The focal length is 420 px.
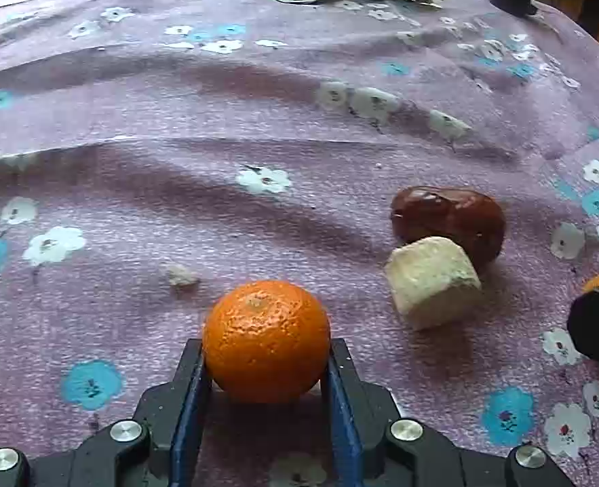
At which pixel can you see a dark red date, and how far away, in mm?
(446, 221), 150 mm

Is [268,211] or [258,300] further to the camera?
[268,211]

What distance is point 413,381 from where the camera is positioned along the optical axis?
0.435ft

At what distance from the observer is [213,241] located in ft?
0.522

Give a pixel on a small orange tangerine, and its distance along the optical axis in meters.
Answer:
[267, 330], 0.104 meters

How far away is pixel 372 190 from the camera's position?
0.184 metres

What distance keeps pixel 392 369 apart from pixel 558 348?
7.6cm

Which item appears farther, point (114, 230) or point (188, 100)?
point (188, 100)

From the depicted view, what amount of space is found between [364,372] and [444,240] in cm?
5.2

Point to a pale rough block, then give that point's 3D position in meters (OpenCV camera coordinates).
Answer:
(434, 281), at (0.044, 0.012, 0.130)

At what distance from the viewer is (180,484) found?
0.225ft

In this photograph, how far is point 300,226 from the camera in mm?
165

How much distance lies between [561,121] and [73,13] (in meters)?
0.418

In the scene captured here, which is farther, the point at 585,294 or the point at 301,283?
the point at 301,283

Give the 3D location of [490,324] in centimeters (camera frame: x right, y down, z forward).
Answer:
(7.5, 3.1, 14.9)

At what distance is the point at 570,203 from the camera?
18.6 centimetres

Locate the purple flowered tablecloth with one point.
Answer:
(130, 135)

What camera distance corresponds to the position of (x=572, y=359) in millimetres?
142

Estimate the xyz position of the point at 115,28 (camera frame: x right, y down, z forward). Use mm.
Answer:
(-146, -176, 283)

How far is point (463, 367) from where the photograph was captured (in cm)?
13.7

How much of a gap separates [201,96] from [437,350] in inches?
7.06
